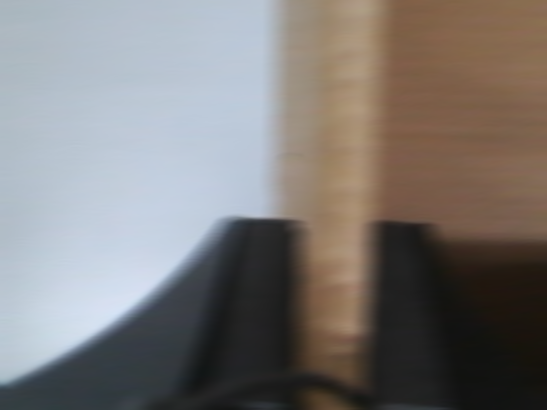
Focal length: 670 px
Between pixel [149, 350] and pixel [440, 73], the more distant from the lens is pixel [440, 73].
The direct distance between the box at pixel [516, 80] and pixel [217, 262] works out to 26.3 cm.
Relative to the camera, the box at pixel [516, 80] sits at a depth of 32.0 cm.
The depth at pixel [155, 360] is 7.7 cm.
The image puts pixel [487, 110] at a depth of 32.0 cm.
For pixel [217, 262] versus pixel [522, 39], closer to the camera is pixel [217, 262].
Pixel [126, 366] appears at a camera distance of 7.5 cm.
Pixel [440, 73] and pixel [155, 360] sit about 27.4 cm from each other.
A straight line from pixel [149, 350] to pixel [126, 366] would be 0.4 cm long.
